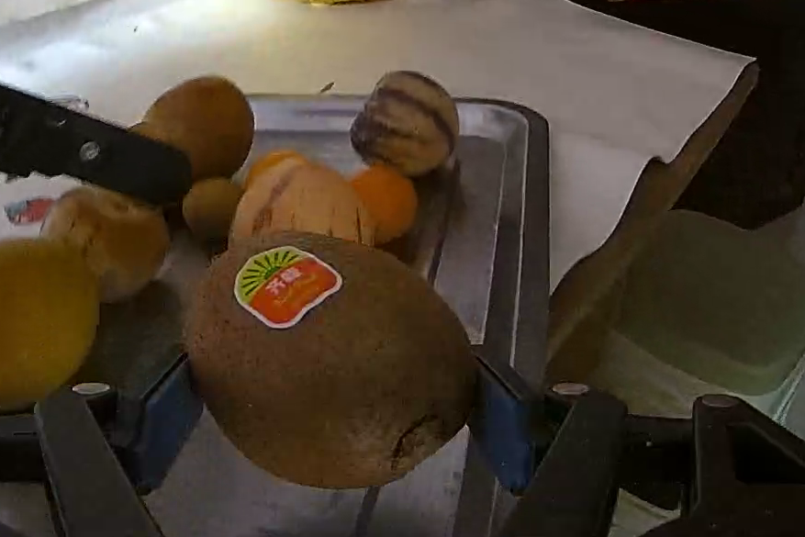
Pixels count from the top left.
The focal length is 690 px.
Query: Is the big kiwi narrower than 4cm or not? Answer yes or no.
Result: no
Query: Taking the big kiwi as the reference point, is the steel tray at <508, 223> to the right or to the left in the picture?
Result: right
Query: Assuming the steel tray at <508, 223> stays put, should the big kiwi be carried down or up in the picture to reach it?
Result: up
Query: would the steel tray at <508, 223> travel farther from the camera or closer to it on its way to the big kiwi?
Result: closer
